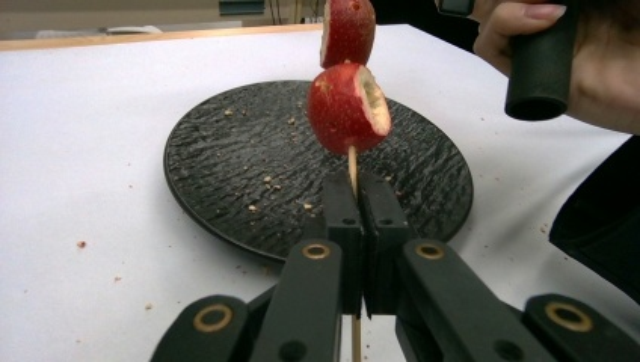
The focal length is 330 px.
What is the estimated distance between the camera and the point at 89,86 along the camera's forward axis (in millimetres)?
298

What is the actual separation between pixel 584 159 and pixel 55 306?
41.2 centimetres

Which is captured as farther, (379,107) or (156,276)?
(156,276)

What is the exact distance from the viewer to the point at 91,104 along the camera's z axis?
0.903ft

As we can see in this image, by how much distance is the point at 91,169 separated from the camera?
0.22m

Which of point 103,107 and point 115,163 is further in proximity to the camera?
point 103,107

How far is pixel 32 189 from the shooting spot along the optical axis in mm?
198

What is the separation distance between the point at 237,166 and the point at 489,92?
34.0 cm

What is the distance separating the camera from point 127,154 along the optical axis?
0.763ft

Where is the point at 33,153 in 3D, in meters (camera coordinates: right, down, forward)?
(-0.195, -0.019, 0.221)

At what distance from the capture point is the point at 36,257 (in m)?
0.16

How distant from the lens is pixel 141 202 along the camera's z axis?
7.88 inches

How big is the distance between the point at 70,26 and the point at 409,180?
58.98 inches

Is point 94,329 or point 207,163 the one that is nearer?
point 94,329

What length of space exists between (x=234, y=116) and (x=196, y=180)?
0.08 meters

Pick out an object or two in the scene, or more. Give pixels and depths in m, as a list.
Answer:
- plate [225,151]: 0.227 m

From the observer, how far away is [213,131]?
0.782 feet

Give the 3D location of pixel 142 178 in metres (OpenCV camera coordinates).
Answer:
(-0.118, -0.002, 0.216)
